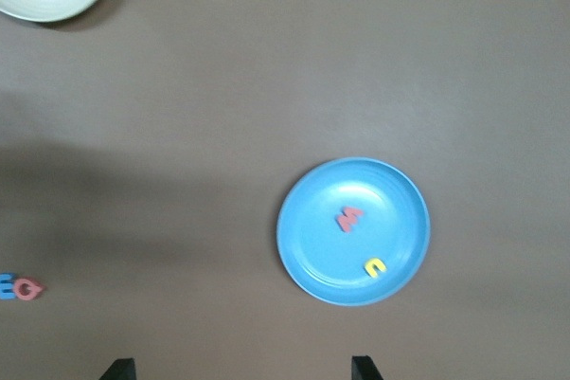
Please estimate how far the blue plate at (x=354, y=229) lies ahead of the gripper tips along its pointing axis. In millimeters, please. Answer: 333 millimeters.
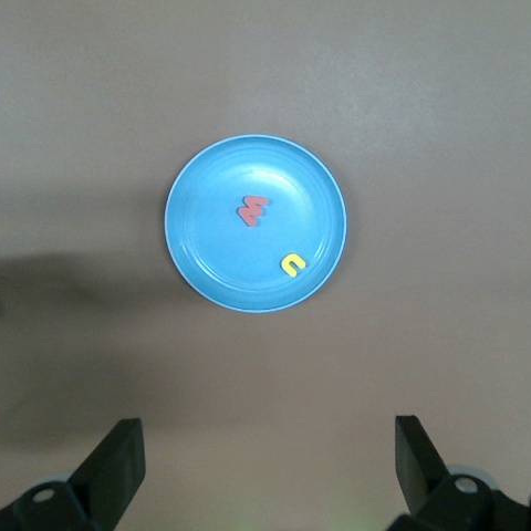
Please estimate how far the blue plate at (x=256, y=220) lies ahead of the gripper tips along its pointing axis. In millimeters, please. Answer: 331 millimeters.
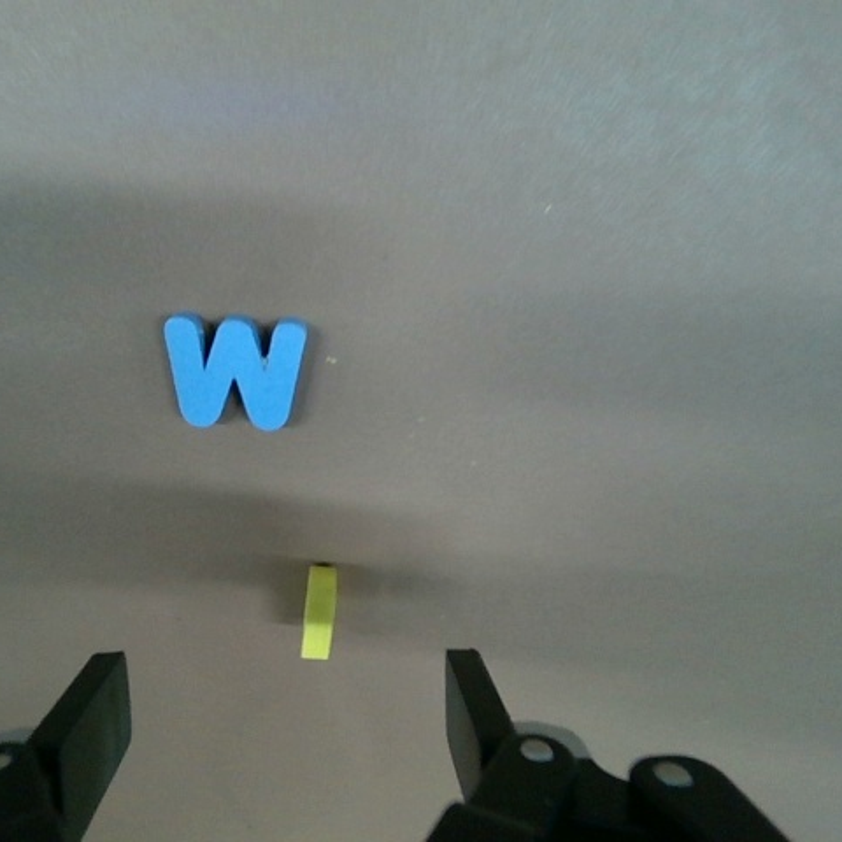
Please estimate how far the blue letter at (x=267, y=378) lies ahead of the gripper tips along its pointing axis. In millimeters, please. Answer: 33 millimeters.
